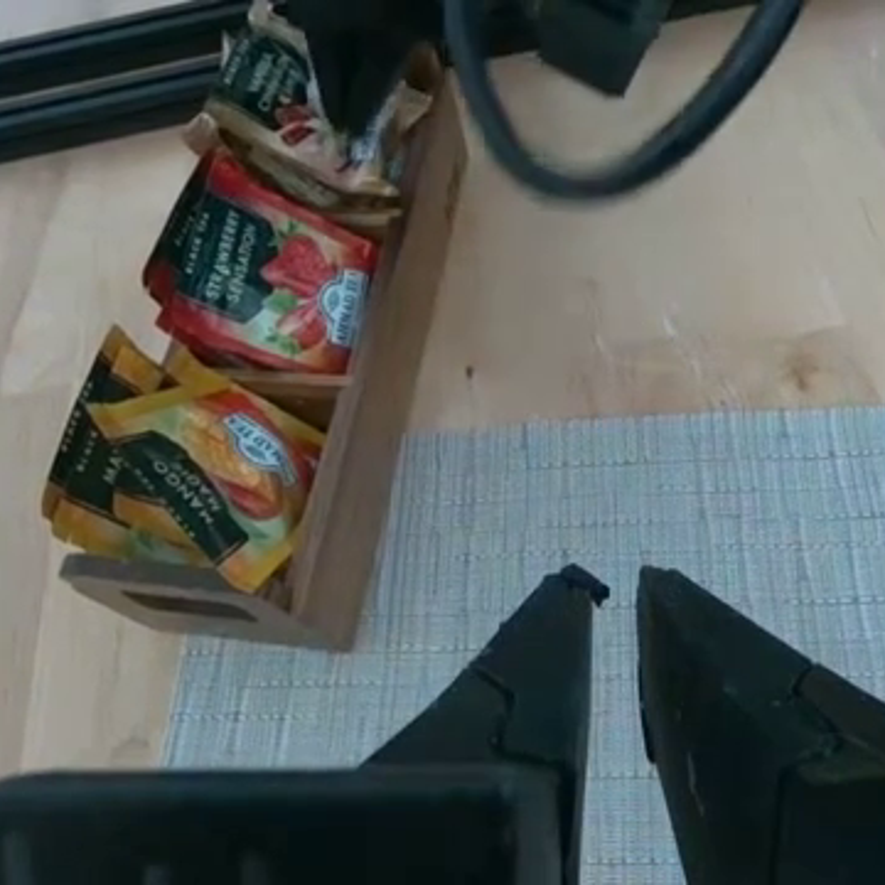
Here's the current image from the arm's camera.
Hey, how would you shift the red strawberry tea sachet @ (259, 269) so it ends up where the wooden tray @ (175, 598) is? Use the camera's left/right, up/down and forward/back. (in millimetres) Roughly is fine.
left: 12 mm / down: 108 mm / back: 39 mm
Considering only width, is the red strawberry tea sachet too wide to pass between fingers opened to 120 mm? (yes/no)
no
